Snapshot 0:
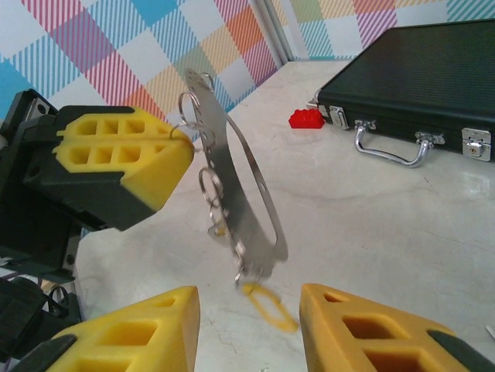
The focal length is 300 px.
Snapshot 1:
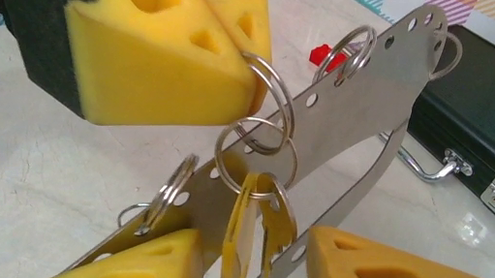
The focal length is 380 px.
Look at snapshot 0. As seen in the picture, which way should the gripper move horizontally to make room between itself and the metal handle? left
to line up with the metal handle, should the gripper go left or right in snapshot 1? right
